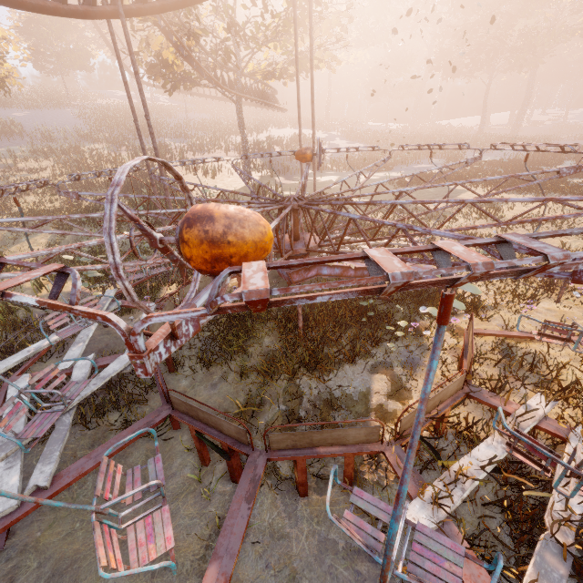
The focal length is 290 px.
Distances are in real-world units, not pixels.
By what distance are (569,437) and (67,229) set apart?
20748 millimetres

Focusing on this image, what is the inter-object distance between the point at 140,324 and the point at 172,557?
2.76 m

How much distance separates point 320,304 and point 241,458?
451cm

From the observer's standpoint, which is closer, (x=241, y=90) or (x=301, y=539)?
(x=301, y=539)

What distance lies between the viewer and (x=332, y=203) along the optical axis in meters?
5.17

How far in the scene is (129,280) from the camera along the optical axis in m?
7.95

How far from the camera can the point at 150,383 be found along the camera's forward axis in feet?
23.2

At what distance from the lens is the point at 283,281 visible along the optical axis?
10.8 metres

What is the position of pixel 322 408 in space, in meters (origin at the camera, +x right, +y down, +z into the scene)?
(0.61, 2.28, 5.68)

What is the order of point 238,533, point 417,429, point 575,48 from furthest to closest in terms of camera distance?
1. point 575,48
2. point 238,533
3. point 417,429

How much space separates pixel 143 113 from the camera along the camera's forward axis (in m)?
48.7

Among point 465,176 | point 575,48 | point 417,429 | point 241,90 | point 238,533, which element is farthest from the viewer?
point 575,48

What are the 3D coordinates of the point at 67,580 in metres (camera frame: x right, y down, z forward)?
(-2.88, 3.73, 3.76)

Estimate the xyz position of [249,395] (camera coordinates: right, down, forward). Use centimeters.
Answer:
(-87, 213, 596)

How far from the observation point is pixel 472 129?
215ft

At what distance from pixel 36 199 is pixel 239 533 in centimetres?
2605

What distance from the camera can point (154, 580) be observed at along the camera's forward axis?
3.63 metres

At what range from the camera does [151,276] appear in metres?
9.73

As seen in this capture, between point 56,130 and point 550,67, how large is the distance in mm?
90640

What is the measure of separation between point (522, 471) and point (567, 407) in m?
1.54

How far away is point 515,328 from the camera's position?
280 inches

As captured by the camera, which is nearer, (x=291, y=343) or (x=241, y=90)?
(x=291, y=343)

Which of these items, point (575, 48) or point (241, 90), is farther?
point (575, 48)
